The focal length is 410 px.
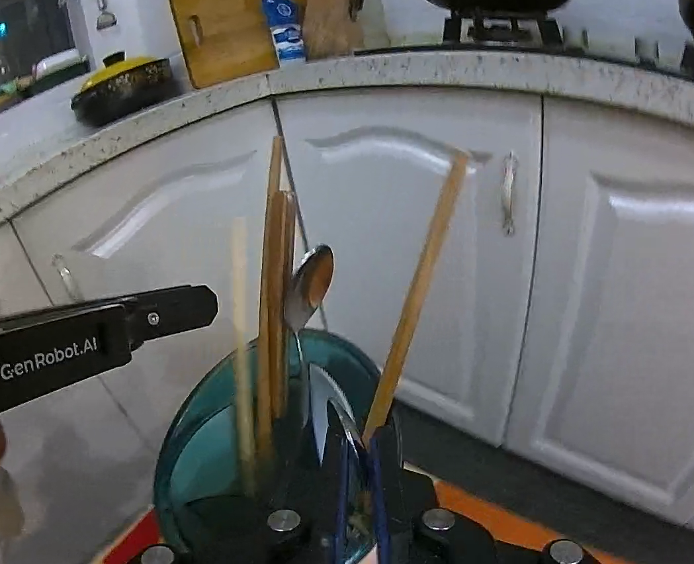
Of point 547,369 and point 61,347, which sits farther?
point 547,369

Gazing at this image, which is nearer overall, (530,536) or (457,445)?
(530,536)

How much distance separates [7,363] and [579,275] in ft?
1.798

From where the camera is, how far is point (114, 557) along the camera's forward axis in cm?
22.9

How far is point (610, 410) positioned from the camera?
516mm

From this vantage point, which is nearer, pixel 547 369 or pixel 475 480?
pixel 547 369

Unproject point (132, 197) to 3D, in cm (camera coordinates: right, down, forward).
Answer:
(-30.2, -12.8, 51.7)

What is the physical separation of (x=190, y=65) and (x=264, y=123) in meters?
0.308

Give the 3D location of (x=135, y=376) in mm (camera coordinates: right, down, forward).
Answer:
(-343, 144, 584)

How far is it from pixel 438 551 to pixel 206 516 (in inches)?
5.53

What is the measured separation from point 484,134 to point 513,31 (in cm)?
33.9

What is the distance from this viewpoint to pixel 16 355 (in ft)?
0.245

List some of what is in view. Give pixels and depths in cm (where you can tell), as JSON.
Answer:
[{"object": "teal glass bowl", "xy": [191, 462]}, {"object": "tan bamboo chopstick", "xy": [419, 290], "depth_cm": 13.7}, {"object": "metal spoon", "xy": [311, 286], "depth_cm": 18.8}]

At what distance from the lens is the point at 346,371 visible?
0.183 m

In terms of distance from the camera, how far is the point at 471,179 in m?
0.507

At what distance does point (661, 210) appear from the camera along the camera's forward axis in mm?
351

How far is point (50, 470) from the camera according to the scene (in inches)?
18.59

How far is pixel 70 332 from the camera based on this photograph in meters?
0.091
